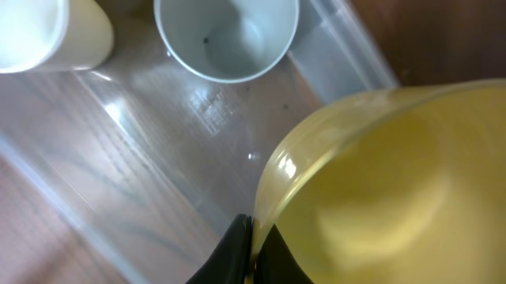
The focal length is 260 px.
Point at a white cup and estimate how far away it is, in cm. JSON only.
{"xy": [227, 36], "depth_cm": 22.5}
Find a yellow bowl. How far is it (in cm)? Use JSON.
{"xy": [382, 192], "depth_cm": 10.9}
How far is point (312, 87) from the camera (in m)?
0.238
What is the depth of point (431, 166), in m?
0.102
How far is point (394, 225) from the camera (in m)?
0.110
